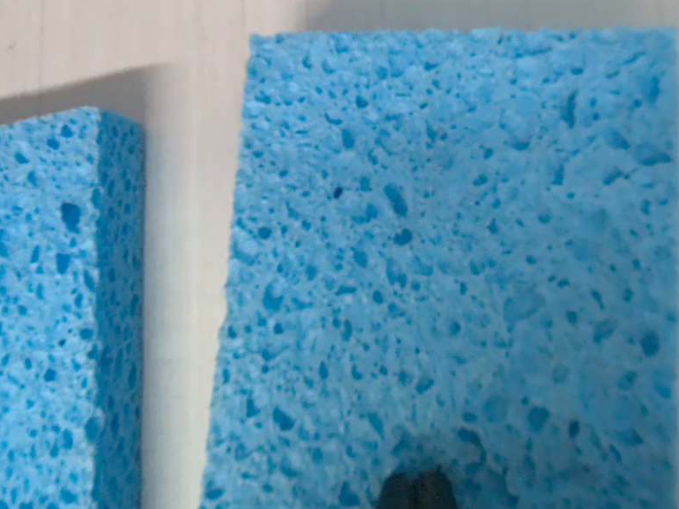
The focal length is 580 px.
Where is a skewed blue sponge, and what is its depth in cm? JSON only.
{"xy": [455, 277], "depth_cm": 10.7}
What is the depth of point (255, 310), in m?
0.11
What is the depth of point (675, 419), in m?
0.08
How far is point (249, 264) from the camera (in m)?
0.12
